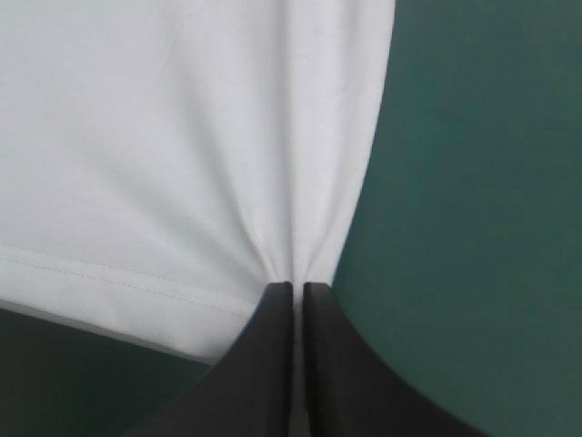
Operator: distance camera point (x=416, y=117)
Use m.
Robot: 0.302 m
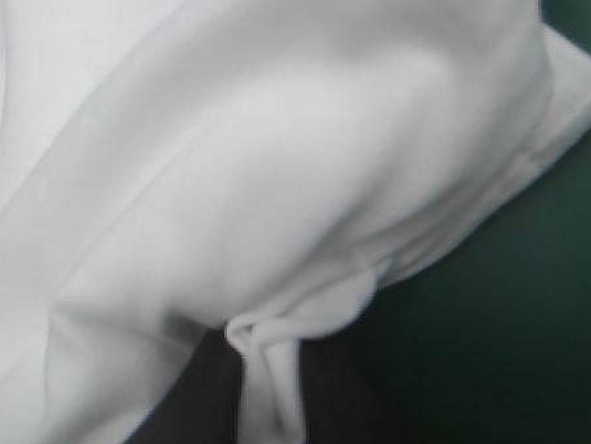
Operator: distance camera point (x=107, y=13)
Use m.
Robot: 0.128 m
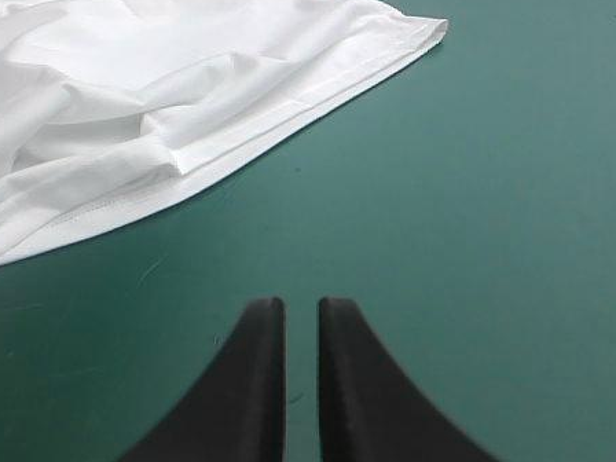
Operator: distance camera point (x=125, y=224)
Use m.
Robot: 0.363 m
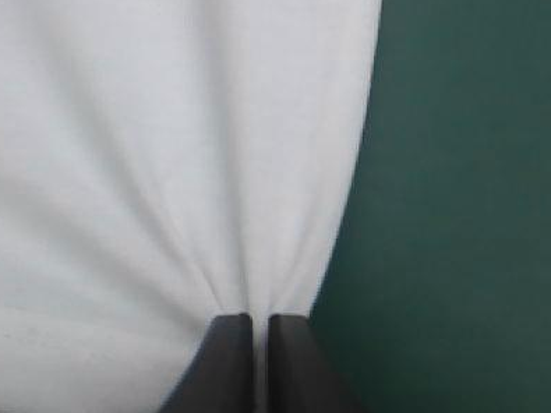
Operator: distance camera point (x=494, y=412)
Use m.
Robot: 0.184 m
